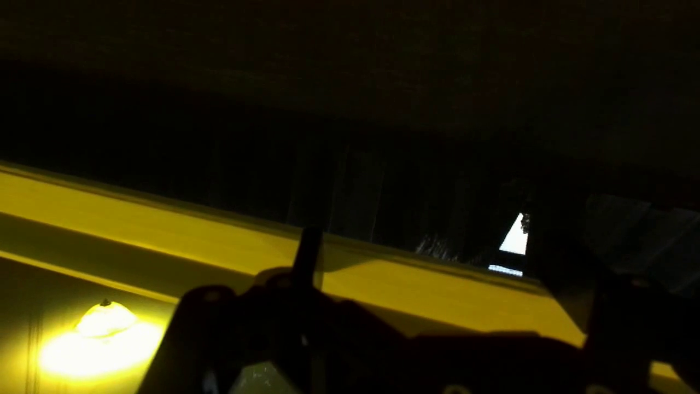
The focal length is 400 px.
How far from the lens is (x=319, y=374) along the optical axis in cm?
10.1

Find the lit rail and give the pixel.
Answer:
(383, 277)

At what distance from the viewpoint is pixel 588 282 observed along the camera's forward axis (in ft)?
0.417

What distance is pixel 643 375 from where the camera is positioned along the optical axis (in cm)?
7.5

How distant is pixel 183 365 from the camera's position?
0.084 meters

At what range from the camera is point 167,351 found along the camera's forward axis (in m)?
0.088
